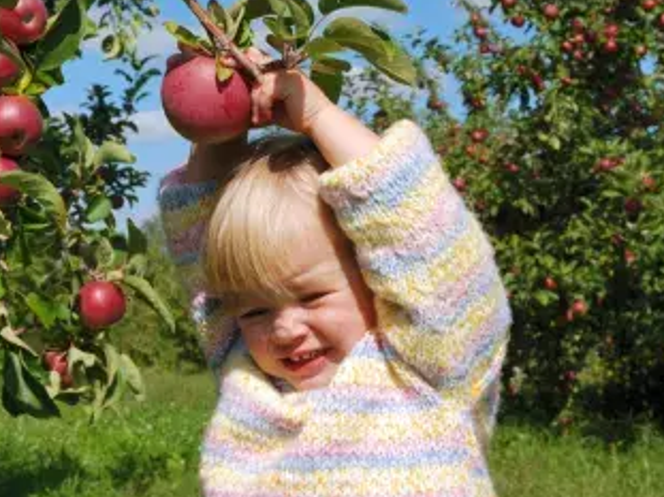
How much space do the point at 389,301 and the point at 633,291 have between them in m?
6.32

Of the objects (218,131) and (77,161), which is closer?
(218,131)

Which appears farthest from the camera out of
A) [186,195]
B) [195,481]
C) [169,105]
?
[195,481]

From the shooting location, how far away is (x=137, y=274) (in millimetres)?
2038

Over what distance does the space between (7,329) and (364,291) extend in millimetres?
539

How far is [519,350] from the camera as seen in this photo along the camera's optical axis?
8516mm

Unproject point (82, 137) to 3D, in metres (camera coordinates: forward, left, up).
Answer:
(2.00, 0.38, 0.17)

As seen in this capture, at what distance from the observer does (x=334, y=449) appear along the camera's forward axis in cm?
162

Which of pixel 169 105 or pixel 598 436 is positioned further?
pixel 598 436

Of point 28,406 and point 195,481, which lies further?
point 195,481

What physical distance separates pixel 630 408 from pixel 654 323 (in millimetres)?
1456

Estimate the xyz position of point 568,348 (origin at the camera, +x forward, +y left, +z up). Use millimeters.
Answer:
(7943, -1364, -571)

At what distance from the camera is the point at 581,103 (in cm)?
734

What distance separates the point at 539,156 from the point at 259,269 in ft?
20.7

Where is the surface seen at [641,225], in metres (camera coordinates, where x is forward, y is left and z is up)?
(7.01, -1.58, 0.13)

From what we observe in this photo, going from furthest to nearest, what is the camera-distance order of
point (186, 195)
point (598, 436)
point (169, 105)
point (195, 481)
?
1. point (598, 436)
2. point (195, 481)
3. point (186, 195)
4. point (169, 105)

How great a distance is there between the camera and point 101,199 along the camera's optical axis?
214 cm

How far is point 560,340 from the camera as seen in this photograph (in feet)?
26.9

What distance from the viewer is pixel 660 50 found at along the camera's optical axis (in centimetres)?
722

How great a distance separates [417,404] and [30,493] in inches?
190

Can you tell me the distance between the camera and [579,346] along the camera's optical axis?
315 inches

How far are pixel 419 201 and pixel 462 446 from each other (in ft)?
1.05

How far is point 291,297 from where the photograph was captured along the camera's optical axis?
1.65 metres
